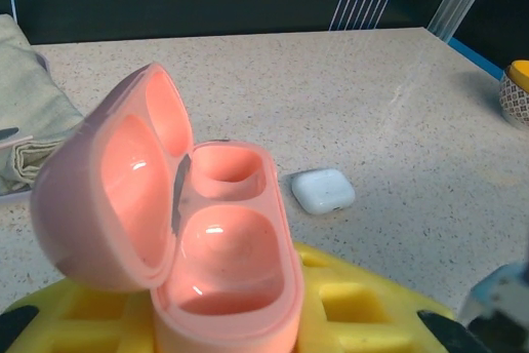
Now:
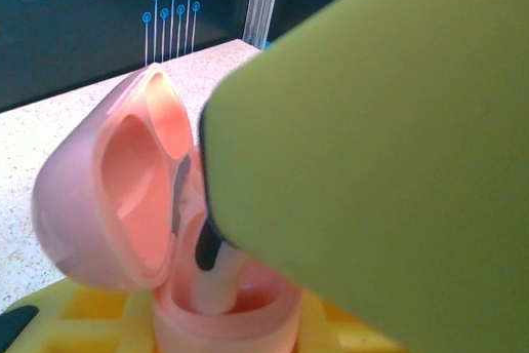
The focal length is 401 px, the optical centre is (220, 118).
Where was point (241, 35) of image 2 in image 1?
[427, 24]
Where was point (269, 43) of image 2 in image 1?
[454, 40]
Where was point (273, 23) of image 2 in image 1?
[467, 18]
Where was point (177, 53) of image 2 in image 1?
[361, 26]
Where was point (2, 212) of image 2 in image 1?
[202, 115]
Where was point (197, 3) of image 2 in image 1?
out of view
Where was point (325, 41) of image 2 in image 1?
out of view
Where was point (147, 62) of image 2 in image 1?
[330, 26]
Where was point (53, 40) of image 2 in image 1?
out of view
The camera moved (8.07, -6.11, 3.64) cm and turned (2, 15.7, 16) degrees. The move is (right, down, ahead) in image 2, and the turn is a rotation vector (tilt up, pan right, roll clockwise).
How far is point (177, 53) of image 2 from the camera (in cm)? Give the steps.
Same point in image 1: (361, 26)
Lens distortion: small
Corrected for the turn = (361, 26) rotated by (-2, -15.7, -16) degrees = (220, 26)
Disparity in x = 220 - 177 = 43 px
Pixels from centre = 220 - 220 = 0 px
Depth = (focal length × move right - pixels from centre × move ahead) / disparity = (401 × 8.07 - 0 × 3.64) / 43 = (3236.07 - 0) / 43 = 3236.07 / 43 = 75.3 cm
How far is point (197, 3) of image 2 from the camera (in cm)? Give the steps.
Same point in image 1: out of view, so can't triangulate
Estimated depth ≈ 72.3 cm
